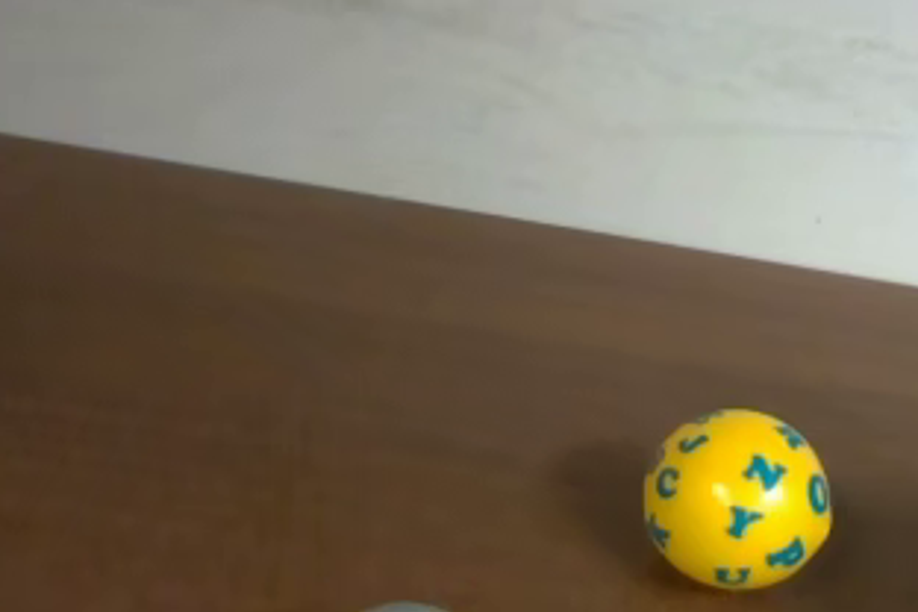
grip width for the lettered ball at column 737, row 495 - 0.06 m
